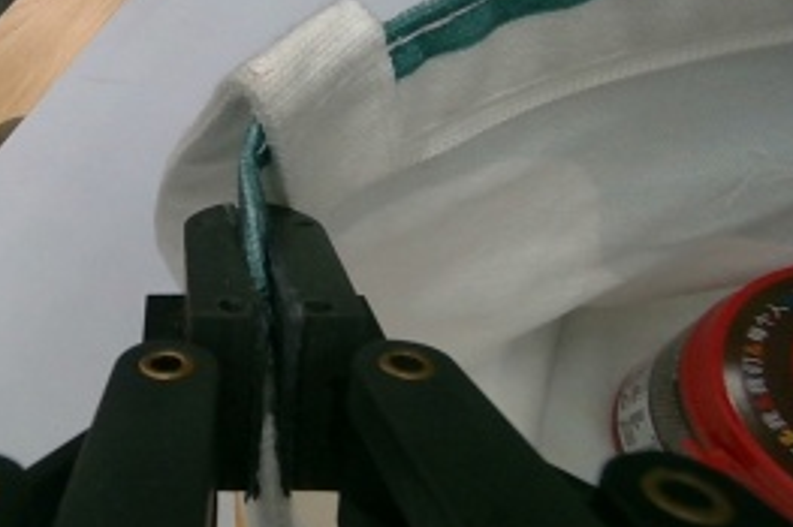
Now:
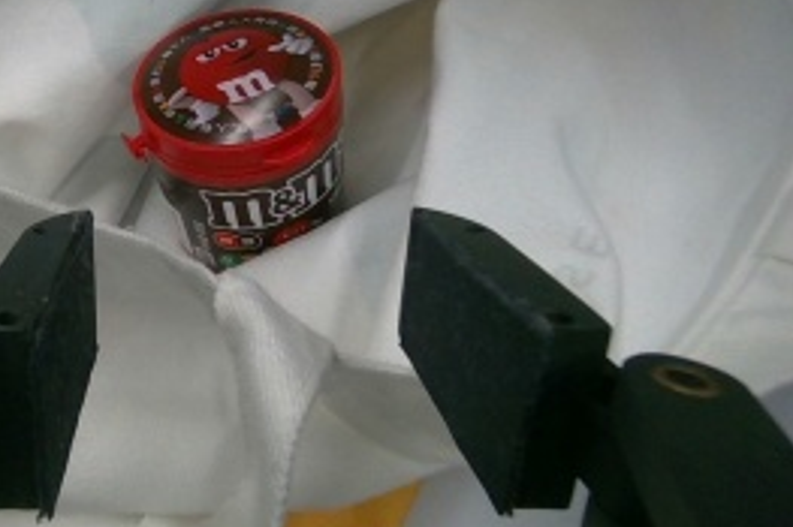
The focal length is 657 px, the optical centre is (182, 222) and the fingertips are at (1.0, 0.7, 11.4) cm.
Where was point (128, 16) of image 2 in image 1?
[670, 213]
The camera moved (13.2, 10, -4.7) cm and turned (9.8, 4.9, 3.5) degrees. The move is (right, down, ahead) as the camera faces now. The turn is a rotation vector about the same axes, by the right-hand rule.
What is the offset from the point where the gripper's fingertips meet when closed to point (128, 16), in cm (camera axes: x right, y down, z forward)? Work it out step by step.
Match in image 1: (670, 213)
Lens distortion: small
With the camera's turn undone = (670, 213) rotated by (-9.8, -4.9, -3.5) degrees = (593, 297)
Parallax in x = 593 - 128 = 465 px
Pixels from centre = 593 - 182 = 411 px
Depth = (focal length * move right - pixels from centre * move ahead) / parallax = (657 * 13.2 - 411 * (-4.7)) / 465 = (8672.4 - (-1931.7)) / 465 = 10604.1 / 465 = 22.8 cm
Right of the camera = (x - centre x) * depth / focal length = (128 - 182) * 22.8 / 657 = -1.9 cm
Down from the camera = (y - centre y) * depth / focal length = (16 - 222) * 22.8 / 657 = -7.1 cm
Offset = (right, down, depth) - fingertips = (-1.9, -7.1, 22.8) - (1.0, 0.7, 11.4) = (-2.9, -7.8, 11.4) cm
Between the fingers? no
